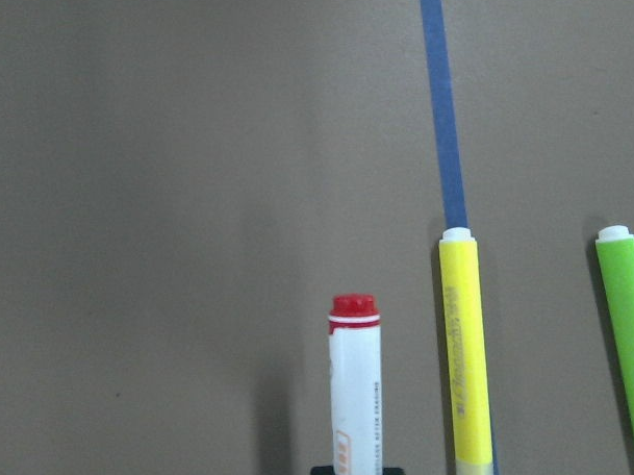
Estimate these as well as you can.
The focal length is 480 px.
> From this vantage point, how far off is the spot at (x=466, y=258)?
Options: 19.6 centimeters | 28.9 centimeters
19.6 centimeters
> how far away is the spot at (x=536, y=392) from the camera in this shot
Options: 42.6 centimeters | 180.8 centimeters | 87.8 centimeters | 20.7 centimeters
20.7 centimeters
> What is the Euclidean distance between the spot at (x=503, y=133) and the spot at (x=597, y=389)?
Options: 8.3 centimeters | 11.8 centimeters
11.8 centimeters
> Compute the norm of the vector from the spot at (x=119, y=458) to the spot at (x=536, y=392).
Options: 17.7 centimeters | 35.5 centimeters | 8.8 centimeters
17.7 centimeters
